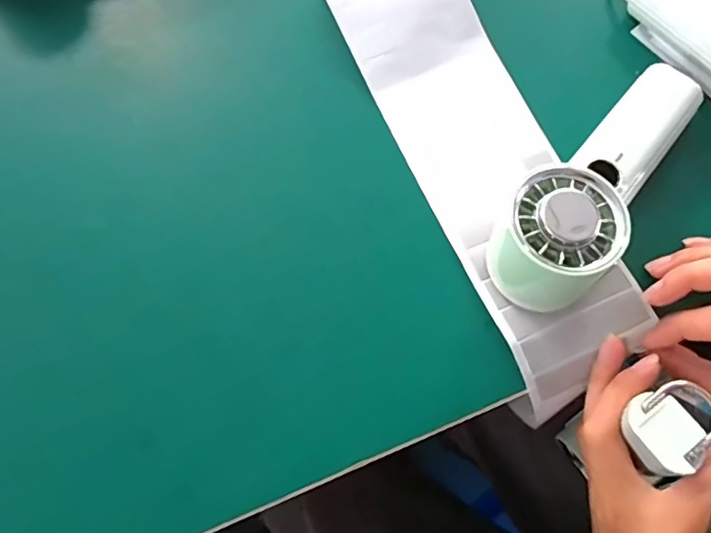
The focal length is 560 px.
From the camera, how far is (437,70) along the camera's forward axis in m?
0.366

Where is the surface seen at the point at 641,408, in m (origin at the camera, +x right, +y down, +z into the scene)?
(0.145, 0.071, 0.264)

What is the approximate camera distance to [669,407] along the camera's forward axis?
0.846 ft

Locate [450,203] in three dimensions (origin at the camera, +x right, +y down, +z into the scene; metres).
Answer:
(0.063, -0.041, 0.343)

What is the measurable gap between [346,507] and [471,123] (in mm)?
316

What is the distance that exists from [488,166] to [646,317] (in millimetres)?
134

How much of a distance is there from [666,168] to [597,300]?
0.093 m

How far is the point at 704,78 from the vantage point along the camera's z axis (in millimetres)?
331

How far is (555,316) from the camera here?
12.24 inches

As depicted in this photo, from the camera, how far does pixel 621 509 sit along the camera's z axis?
0.279 metres

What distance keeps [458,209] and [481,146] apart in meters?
0.048

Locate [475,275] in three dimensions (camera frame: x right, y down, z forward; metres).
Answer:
(0.074, 0.005, 0.327)

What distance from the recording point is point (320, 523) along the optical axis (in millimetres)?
473

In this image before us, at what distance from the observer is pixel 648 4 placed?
0.336 m

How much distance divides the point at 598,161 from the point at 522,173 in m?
0.055

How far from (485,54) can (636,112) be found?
10.8 cm

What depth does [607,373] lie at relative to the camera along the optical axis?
29.3cm

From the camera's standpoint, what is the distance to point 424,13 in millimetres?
366
